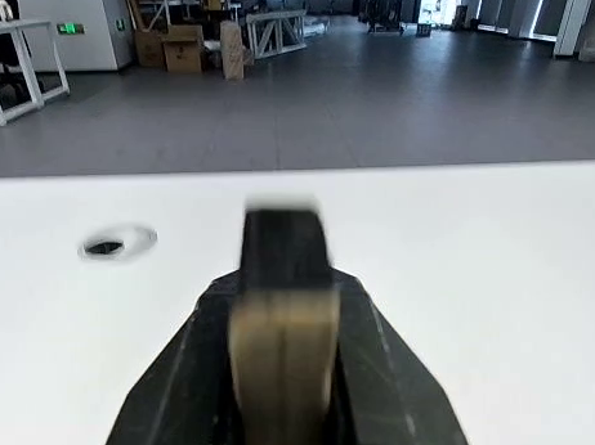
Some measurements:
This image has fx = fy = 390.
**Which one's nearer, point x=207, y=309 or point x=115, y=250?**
point x=207, y=309

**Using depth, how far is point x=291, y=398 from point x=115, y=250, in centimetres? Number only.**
27.2

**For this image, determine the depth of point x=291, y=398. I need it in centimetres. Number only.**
5.8

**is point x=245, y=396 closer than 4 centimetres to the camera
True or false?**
False

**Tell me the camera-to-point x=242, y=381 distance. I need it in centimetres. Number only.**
5.6

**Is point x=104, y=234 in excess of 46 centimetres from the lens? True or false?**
False

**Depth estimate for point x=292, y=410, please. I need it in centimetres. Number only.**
5.9

